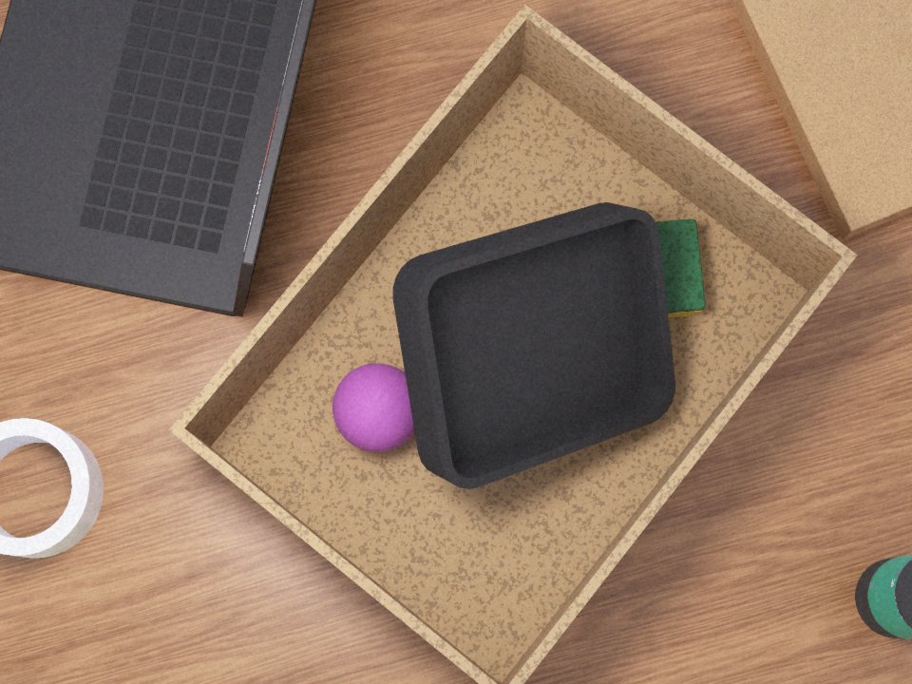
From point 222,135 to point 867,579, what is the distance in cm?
60.0

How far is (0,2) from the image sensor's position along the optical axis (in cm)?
130.2

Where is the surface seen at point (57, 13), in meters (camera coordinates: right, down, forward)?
(-0.319, -0.263, 1.287)

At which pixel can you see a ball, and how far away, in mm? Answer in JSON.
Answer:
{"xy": [373, 408], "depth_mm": 1173}

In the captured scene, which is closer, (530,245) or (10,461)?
(530,245)

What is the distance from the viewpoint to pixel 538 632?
3.968 ft

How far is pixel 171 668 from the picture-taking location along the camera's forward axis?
1209mm

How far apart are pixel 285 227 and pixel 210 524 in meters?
0.239

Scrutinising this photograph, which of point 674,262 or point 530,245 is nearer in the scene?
point 530,245

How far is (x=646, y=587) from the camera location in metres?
1.218

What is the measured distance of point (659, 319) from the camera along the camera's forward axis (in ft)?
3.901

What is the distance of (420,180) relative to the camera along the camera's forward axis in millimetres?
1235

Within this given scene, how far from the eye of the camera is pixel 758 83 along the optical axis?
4.220 feet

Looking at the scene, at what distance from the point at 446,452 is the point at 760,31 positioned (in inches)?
16.89

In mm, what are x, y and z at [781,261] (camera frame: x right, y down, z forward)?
(251, -62, 1239)

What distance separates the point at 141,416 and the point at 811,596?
0.530 m

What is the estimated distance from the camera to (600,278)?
1.194 metres
